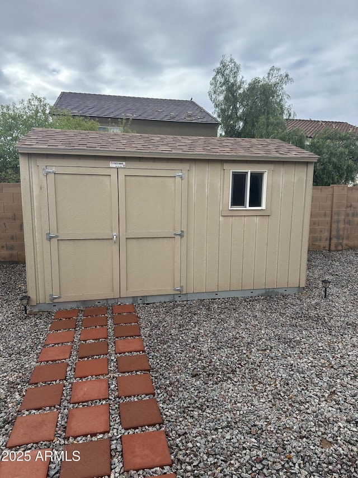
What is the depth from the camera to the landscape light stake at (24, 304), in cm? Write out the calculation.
Edges: (27, 295), (25, 314)
True span across the view ≈ 25.8 cm
Apparent span = sqrt((27 - 25)^2 + (314 - 295)^2) = 19 px
Focal length ≈ 290 px
Distance from the camera = focal length * true span / apparent span = 290 * 25.8 / 19 = 393.8 cm
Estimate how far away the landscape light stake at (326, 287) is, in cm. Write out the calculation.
Edges: (323, 279), (326, 297)
True span across the view ≈ 29.7 cm
Apparent span = sqrt((326 - 323)^2 + (297 - 279)^2) = 18 px
Distance from the camera = focal length * true span / apparent span = 290 * 29.7 / 18 = 478.5 cm
